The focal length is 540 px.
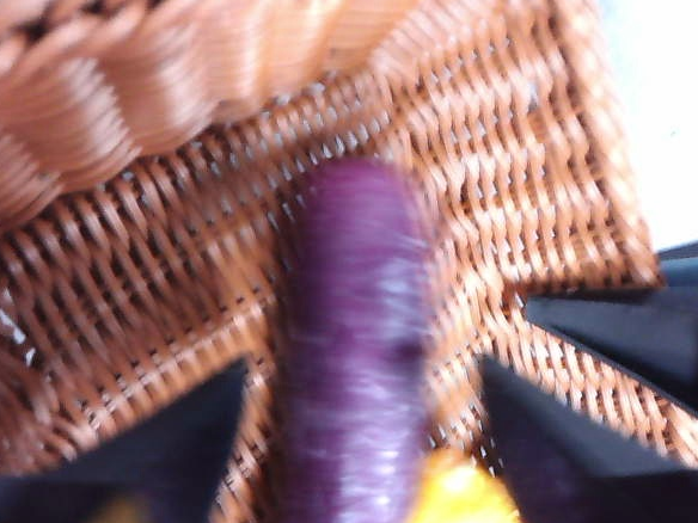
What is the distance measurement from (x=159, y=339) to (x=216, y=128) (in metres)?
0.068

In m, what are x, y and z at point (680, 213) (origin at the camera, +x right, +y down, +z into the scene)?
(0.234, -0.034, 0.379)

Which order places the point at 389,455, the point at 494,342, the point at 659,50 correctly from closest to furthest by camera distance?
the point at 389,455, the point at 494,342, the point at 659,50

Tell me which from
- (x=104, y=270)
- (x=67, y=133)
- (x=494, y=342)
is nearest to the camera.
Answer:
(x=67, y=133)

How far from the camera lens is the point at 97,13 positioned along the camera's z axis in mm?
119

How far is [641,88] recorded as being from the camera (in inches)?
14.41

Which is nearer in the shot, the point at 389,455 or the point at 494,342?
the point at 389,455

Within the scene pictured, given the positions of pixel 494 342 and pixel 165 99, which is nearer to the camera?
pixel 165 99

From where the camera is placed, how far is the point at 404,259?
0.490 feet

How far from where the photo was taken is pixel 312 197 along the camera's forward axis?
15.7cm

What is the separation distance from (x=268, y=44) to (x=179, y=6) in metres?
0.036

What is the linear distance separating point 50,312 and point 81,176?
41 mm

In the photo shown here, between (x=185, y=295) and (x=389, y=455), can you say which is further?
(x=185, y=295)

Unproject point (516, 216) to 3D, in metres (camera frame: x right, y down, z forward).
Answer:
(0.057, -0.015, 0.183)

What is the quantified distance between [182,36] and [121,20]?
0.61 inches

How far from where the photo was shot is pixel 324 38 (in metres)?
0.169

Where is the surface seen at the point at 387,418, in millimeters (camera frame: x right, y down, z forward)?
(9, 36, 124)

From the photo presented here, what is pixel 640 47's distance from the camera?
367 millimetres

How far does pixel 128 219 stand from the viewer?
0.165 meters

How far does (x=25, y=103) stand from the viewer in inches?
4.97

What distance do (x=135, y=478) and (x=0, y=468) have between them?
0.406 feet

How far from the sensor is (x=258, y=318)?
6.87 inches

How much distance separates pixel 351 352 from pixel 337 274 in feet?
0.072
